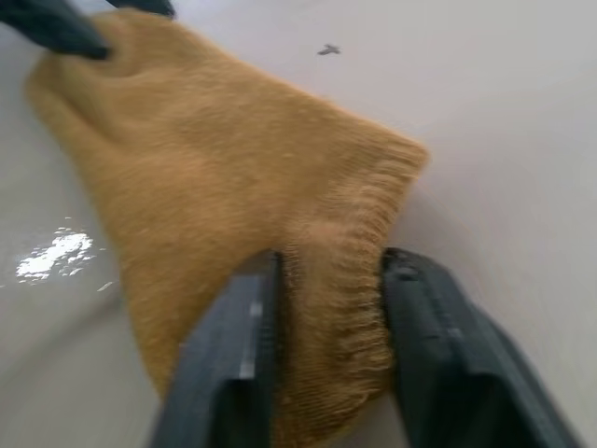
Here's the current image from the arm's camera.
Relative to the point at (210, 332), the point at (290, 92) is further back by 2.3 inches.
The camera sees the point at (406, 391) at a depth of 2.7 inches.
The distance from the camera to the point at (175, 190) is 4.3 inches.
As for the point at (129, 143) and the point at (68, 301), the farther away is the point at (129, 143).
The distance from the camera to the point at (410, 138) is 4.8 inches.
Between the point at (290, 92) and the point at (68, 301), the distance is 3.6 inches.
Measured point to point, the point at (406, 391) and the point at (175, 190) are 3.2 inches apart.
